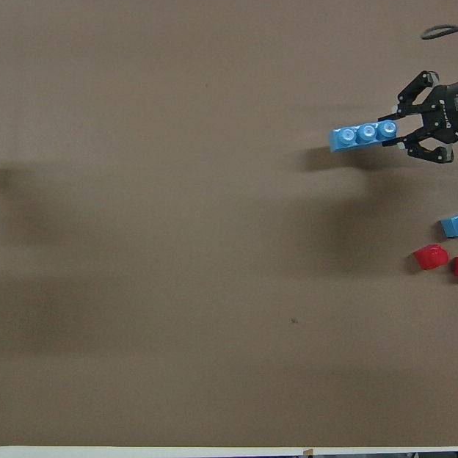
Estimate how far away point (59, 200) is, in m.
0.858
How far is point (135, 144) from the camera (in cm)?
87.3
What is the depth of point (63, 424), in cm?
81.5
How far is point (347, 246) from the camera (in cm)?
84.8
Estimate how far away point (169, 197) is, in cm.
85.0
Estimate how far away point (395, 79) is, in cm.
88.1
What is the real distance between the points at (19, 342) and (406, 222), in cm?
67.7
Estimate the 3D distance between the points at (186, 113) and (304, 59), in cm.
23.0
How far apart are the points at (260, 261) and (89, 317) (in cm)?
30.1
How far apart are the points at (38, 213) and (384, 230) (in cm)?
58.8
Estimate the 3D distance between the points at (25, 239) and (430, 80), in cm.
68.5
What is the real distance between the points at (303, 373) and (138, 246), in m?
0.343
